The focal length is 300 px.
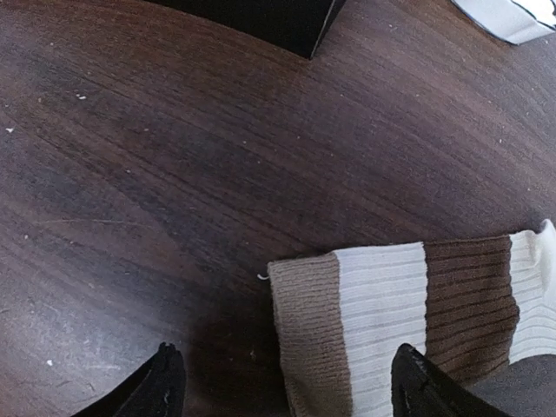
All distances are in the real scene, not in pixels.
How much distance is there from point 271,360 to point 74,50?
0.184m

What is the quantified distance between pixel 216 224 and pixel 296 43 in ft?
0.303

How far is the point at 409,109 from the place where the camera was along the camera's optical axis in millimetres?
139

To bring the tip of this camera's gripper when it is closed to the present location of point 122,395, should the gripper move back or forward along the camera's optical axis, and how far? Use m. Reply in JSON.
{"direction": "back", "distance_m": 0.034}

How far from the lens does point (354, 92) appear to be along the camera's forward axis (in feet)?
0.443

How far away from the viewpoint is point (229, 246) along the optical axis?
113 mm

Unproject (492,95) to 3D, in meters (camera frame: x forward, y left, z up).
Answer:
(0.155, -0.142, 0.075)

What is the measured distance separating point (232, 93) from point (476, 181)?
135 mm

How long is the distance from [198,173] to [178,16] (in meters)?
0.093

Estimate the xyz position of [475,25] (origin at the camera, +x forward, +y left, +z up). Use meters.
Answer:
(0.171, -0.156, 0.145)

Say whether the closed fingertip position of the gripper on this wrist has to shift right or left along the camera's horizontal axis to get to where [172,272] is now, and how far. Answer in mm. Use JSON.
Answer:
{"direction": "left", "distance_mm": 44}

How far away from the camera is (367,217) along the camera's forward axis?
12.4 cm

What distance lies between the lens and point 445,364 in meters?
0.114

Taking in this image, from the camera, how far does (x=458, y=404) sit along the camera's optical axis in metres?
0.051

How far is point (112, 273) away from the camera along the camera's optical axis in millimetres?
103

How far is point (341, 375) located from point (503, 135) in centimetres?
17.1

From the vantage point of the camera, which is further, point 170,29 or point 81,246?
point 170,29

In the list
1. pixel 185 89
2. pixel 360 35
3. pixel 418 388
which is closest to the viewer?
pixel 418 388

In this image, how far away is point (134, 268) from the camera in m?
0.105

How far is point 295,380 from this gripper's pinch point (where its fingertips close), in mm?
21

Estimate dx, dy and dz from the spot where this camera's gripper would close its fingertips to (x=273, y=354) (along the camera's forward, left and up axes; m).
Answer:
(0.015, 0.005, -0.005)

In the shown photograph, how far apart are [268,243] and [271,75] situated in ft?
0.256

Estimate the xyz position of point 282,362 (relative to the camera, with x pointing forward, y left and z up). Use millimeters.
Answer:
(106, 0, -62)

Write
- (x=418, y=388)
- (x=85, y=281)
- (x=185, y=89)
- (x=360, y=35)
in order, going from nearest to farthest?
(x=418, y=388), (x=85, y=281), (x=185, y=89), (x=360, y=35)

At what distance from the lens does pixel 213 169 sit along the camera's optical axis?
117 mm

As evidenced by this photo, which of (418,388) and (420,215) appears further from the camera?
(420,215)

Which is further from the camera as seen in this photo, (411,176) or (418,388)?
(411,176)
